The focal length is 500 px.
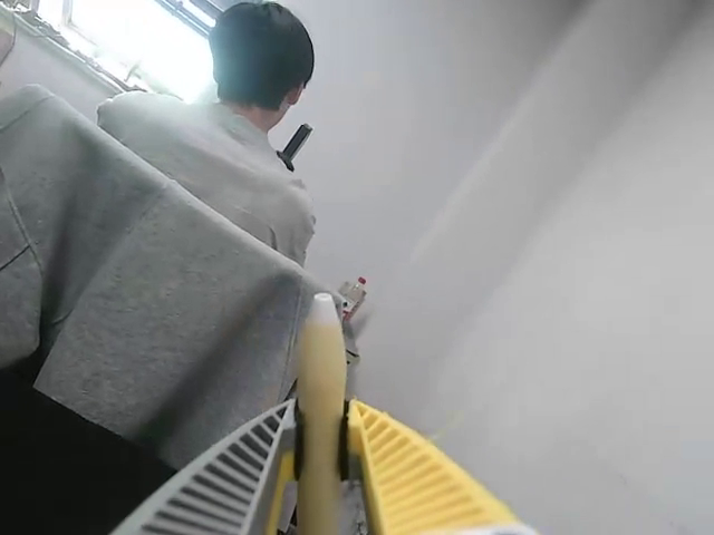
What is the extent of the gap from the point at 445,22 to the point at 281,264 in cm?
206.9

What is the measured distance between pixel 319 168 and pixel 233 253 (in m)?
1.75

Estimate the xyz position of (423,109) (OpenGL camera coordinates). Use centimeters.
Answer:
(30.5, 72.7, -226.0)

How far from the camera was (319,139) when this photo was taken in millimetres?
2237

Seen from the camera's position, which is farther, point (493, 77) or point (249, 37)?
point (493, 77)

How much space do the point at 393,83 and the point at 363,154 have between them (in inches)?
13.45

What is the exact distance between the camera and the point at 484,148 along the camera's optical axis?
89.38 inches

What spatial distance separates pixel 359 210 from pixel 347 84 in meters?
0.55

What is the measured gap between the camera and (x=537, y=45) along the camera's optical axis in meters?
2.26

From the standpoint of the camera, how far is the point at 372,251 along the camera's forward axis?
7.452 feet

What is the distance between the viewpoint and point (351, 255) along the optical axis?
2.27m

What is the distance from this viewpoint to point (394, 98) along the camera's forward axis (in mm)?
2249

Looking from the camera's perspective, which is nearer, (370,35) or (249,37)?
(249,37)

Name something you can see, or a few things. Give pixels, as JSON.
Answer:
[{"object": "window", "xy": [124, 46]}]

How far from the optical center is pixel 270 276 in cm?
56.0

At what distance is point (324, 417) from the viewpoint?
0.416 ft

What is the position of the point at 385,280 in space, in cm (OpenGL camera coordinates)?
(13.7, -3.8, -227.5)
